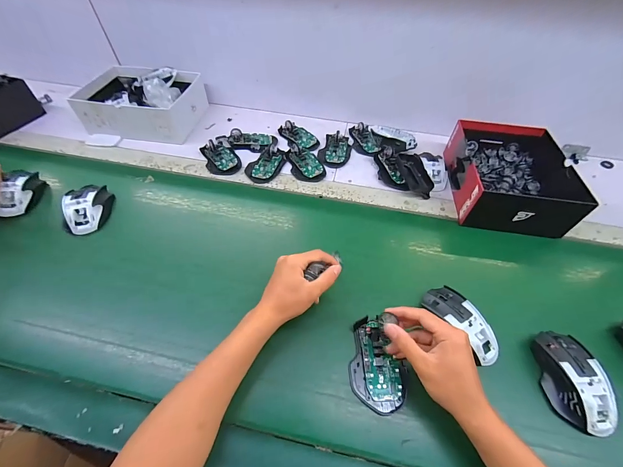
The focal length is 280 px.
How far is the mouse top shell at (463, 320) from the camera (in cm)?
39.8
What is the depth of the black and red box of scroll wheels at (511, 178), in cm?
58.0
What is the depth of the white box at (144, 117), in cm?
69.9
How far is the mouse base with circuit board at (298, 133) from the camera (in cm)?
69.7
